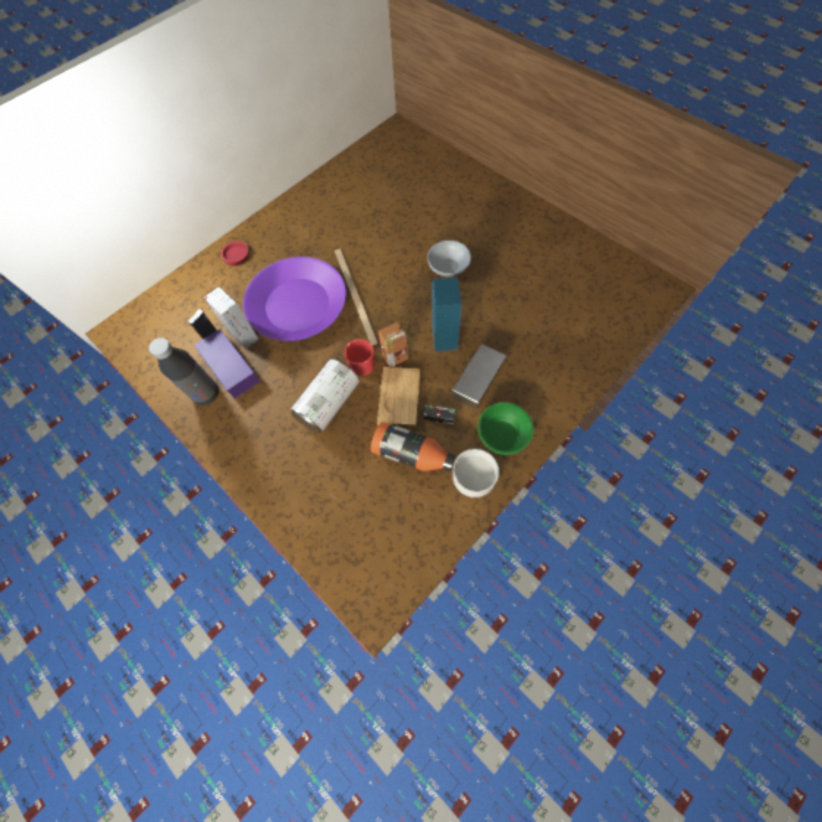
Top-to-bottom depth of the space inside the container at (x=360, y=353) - 0.04 meters
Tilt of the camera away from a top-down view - 24 deg
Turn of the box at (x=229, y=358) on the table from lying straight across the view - 51 deg
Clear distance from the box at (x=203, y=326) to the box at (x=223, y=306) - 0.02 meters
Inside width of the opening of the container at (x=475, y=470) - 0.07 meters
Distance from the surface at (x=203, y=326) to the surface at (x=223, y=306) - 0.09 meters
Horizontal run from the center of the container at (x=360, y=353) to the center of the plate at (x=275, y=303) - 0.20 meters
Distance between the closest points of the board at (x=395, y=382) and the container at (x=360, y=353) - 0.02 meters
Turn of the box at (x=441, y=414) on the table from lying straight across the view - 11 deg
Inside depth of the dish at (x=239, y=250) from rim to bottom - 0.01 meters
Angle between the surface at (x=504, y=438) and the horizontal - 1 deg
